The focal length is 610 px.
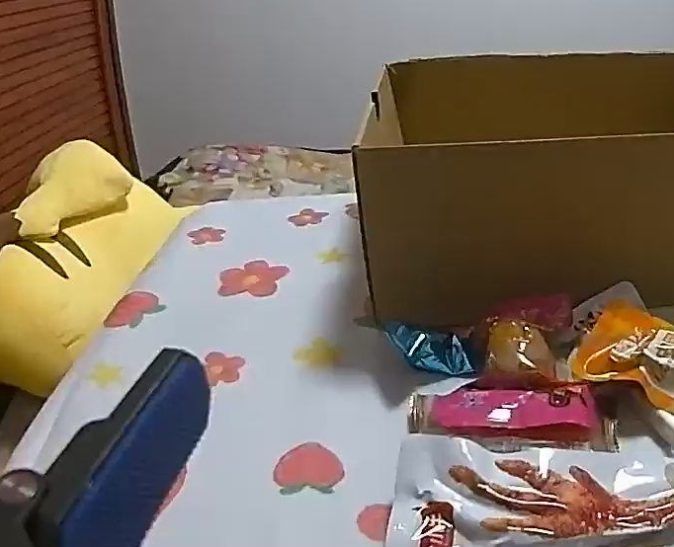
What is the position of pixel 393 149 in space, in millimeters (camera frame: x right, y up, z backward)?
(30, 66, -320)

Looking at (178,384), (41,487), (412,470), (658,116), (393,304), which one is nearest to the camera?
(41,487)

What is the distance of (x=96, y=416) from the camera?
0.343 meters

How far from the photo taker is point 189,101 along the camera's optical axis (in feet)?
7.543

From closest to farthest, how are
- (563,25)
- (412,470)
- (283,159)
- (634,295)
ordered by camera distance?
(412,470) → (634,295) → (283,159) → (563,25)

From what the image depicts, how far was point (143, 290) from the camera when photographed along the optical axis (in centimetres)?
46.6

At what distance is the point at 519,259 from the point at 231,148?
4.335 feet

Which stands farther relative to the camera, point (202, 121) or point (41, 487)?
point (202, 121)

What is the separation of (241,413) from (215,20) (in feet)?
6.896

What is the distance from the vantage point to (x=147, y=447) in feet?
0.308

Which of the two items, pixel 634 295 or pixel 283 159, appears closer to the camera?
pixel 634 295

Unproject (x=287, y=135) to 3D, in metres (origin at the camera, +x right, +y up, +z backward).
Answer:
(-0.203, 0.529, -2.327)

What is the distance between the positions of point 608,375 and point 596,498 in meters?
0.073

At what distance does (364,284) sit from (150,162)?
2211 millimetres

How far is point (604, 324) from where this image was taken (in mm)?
297

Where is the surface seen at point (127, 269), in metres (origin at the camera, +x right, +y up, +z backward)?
(-0.269, -0.001, -0.749)

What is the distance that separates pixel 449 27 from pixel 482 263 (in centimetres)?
194.1

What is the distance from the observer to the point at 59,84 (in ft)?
3.524

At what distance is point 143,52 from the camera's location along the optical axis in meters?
2.220

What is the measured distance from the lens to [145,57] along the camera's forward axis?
2228 millimetres

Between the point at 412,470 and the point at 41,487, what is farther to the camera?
the point at 412,470

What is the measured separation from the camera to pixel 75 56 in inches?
44.31

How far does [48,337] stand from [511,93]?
527 millimetres
